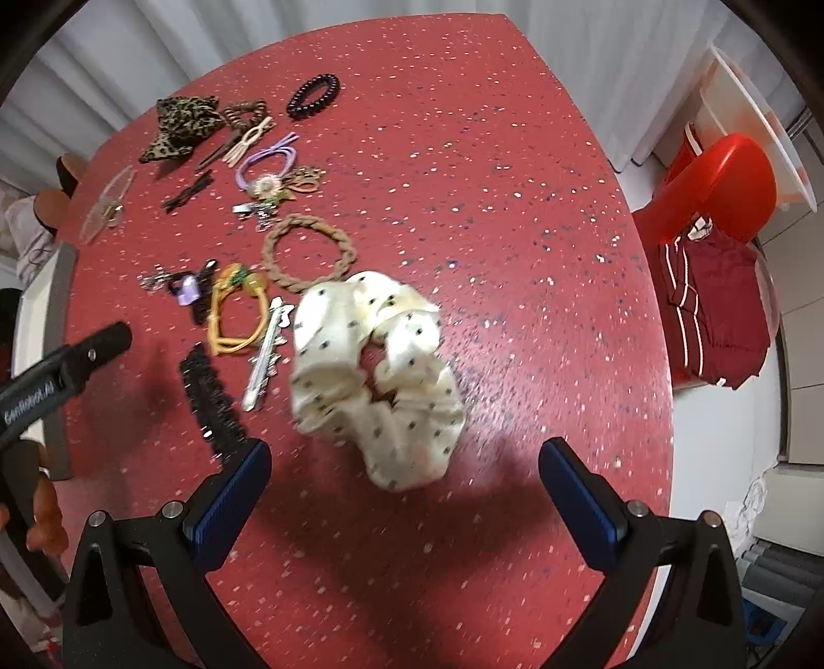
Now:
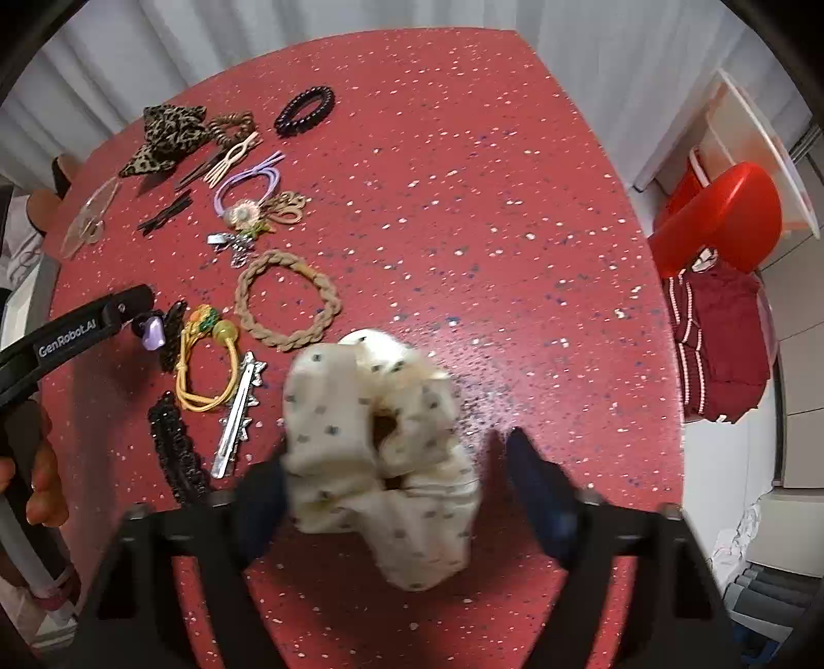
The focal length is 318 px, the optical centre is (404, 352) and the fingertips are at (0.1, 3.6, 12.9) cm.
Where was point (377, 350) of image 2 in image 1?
[374, 287]
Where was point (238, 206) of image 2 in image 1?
[260, 179]
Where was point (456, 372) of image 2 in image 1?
[457, 305]
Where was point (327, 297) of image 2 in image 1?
[345, 248]
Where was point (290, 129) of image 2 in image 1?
[301, 113]
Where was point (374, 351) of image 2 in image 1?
[371, 288]
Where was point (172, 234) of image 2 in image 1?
[196, 209]
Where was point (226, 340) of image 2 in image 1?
[256, 290]
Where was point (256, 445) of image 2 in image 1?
[284, 379]
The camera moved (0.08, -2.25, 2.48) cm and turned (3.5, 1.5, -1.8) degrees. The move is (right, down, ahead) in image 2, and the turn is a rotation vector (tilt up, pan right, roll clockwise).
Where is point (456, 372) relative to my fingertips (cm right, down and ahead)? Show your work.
In image 1: (457, 305)
Lens distortion: small
With the camera's turn undone = (457, 305) rotated by (-3.5, -1.5, 1.8) degrees = (449, 326)
Parallax in y = 326 - 372 = -46 px
Pixels from centre = 326 - 352 = -26 px
Depth = (focal length * move down - pixels from centre * move ahead) / parallax = (318 * (-2.25) - (-26) * 2.48) / (-46) = (-715.5 - (-64.48)) / (-46) = -651.02 / (-46) = 14.2 cm
Right of the camera = (x - centre x) * depth / focal length = (456 - 404) * 14.2 / 318 = 2.3 cm
Down from the camera = (y - centre y) * depth / focal length = (372 - 352) * 14.2 / 318 = 0.9 cm
Offset = (right, down, depth) - fingertips = (2.3, 0.9, 14.2) - (0.1, 3.6, 12.9) = (2.2, -2.7, 1.3) cm
If I closed now, would that point be between the fingertips? no
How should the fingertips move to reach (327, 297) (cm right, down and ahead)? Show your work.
In image 1: (345, 248)
Lens distortion: too large to triangulate
Depth by eye ~ 14.3 cm
Right of the camera = (x - centre x) * depth / focal length = (327 - 404) * 14.3 / 318 = -3.5 cm
Down from the camera = (y - centre y) * depth / focal length = (297 - 352) * 14.3 / 318 = -2.5 cm
Offset = (right, down, depth) - fingertips = (-3.5, -2.5, 14.3) - (0.1, 3.6, 12.9) = (-3.6, -6.1, 1.4) cm
If I closed now, would that point be between the fingertips? no
